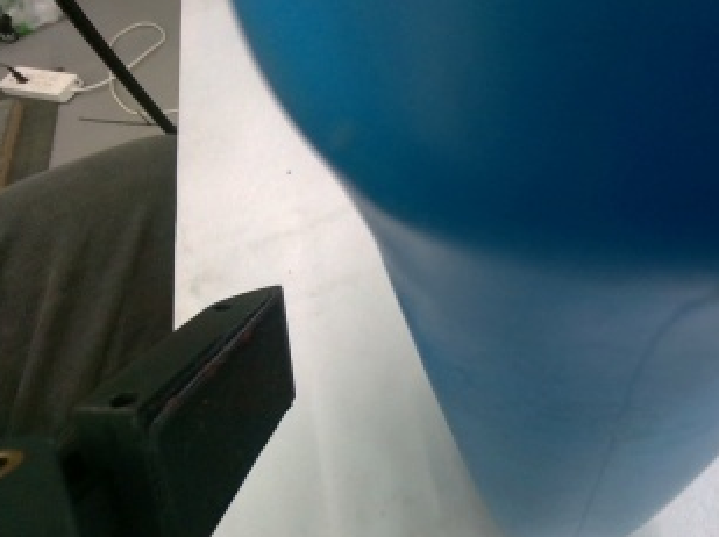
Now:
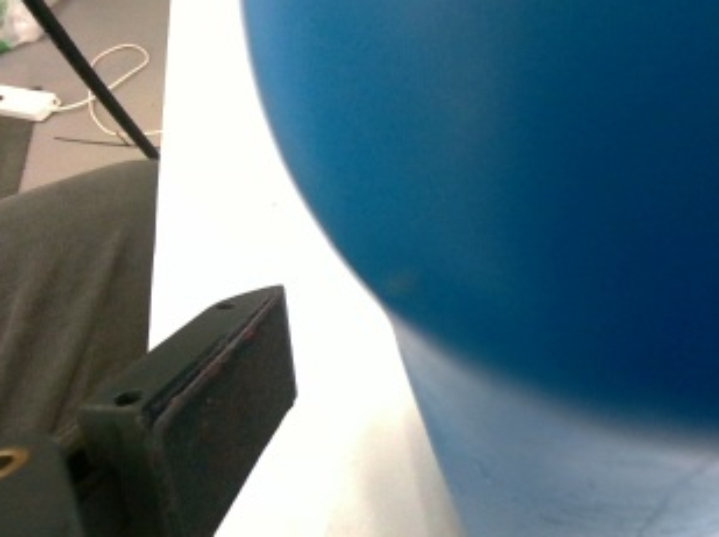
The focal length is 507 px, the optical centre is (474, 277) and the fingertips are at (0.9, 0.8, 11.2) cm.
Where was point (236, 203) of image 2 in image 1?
[252, 173]
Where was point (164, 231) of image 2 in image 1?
[184, 209]
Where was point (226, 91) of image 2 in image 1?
[239, 63]
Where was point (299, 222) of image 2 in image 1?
[312, 189]
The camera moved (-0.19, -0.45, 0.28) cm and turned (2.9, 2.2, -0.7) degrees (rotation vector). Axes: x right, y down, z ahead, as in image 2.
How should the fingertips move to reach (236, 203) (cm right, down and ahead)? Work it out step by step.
Same point in image 1: (252, 173)
Lens distortion: small
Without the rotation = (252, 173) rotated by (-2.9, -2.2, 0.7) degrees = (232, 195)
Disparity in y = 195 - 203 = -8 px, too small to triangulate
Estimated depth ≈ 23.7 cm
Right of the camera = (x - centre x) × depth / focal length = (236 - 474) × 23.7 / 507 = -11.1 cm
Down from the camera = (y - centre y) × depth / focal length = (203 - 277) × 23.7 / 507 = -3.5 cm
From the fingertips = (right, down, depth) - fingertips = (-11.1, -3.5, 23.7) - (0.9, 0.8, 11.2) = (-12.0, -4.3, 12.5) cm
Between the fingers? no
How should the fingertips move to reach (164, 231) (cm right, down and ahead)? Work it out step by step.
Same point in image 1: (184, 209)
Lens distortion: small
Without the rotation = (184, 209) rotated by (-2.9, -2.2, 0.7) degrees = (160, 230)
Disparity in x = 160 - 164 = -4 px, too small to triangulate
Estimated depth ≈ 23.0 cm
Right of the camera = (x - centre x) × depth / focal length = (164 - 474) × 23.0 / 507 = -14.1 cm
Down from the camera = (y - centre y) × depth / focal length = (231 - 277) × 23.0 / 507 = -2.1 cm
From the fingertips = (right, down, depth) - fingertips = (-14.1, -2.1, 23.0) - (0.9, 0.8, 11.2) = (-15.0, -2.9, 11.8) cm
Between the fingers? no
